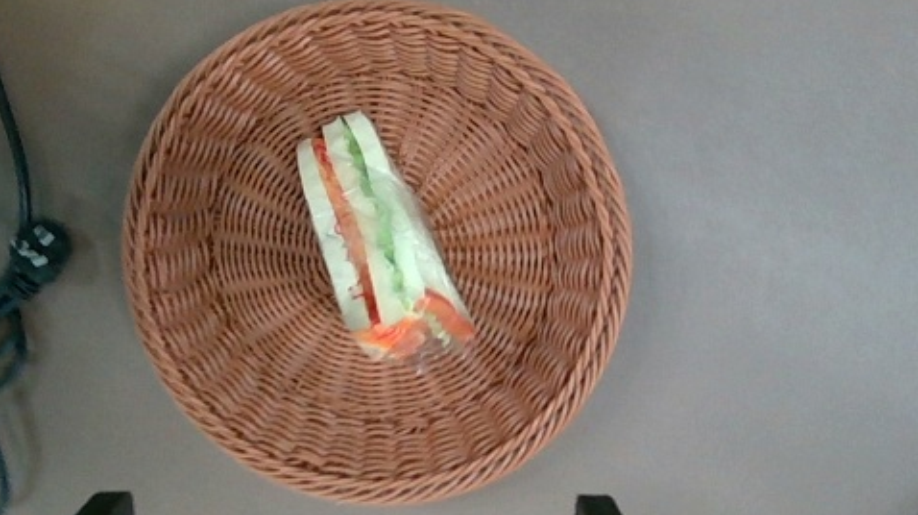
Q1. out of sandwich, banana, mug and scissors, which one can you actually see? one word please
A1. sandwich

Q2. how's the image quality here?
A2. a bit soft and grainy

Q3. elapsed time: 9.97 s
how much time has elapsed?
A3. 9.97 s have elapsed.

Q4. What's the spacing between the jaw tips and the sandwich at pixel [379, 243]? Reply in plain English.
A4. The gap is 8.6 inches.

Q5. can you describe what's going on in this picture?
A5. a wrapped sandwich is lying in a round brown wicker basket on a plain grey surface. a black cable with a plug runs along the left edge, and two dark gripper tips poke in at the bottom.

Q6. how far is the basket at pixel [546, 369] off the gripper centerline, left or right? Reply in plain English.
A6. Close to 3.6 inches right.

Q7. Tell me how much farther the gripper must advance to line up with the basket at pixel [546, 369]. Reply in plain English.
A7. About 10.7 inches along the axis.

